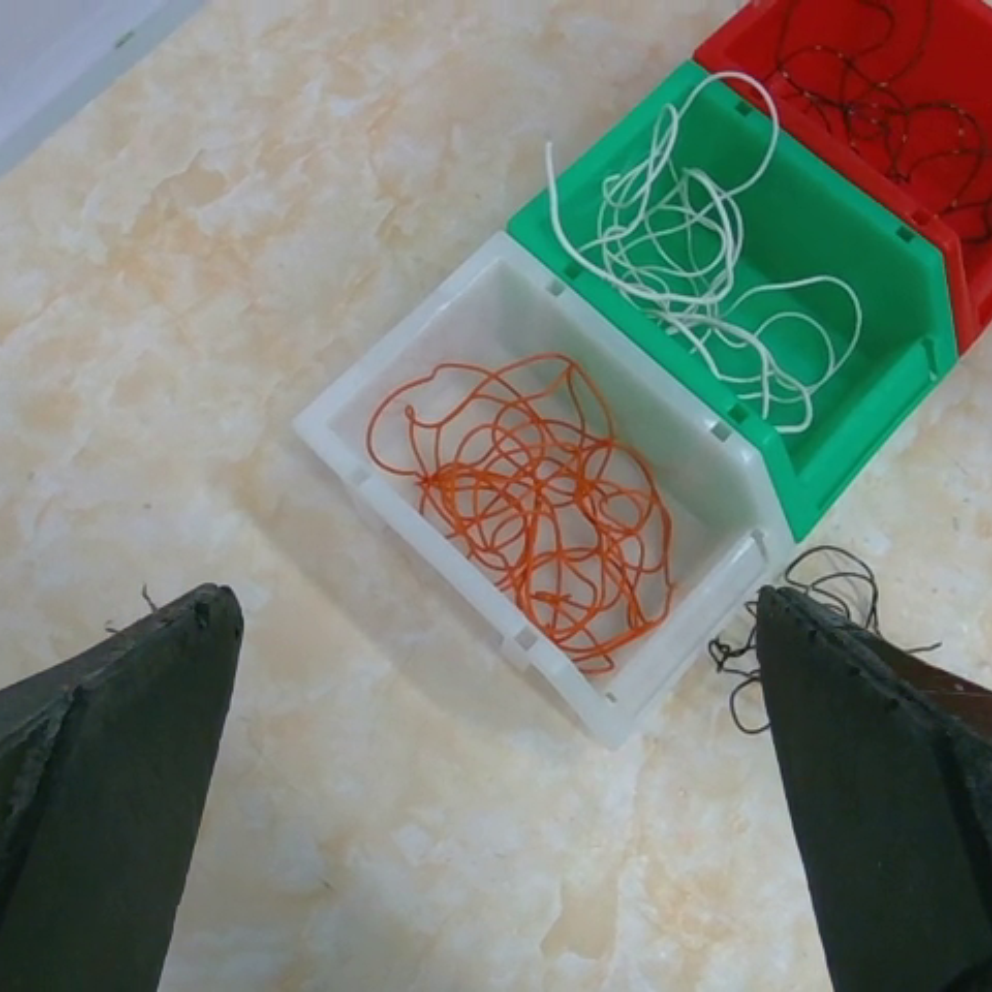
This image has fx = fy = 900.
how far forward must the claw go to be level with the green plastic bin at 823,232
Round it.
27 cm from the fingertips.
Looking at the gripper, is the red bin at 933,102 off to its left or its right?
Confirmed: right.
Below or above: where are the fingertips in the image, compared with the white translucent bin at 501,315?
The fingertips appear below the white translucent bin at 501,315 in the image.
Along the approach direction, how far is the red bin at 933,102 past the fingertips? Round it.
The red bin at 933,102: 36 cm.
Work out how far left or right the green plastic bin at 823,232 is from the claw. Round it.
Something like 15 cm to the right.
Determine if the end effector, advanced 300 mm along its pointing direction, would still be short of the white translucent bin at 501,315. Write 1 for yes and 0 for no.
0
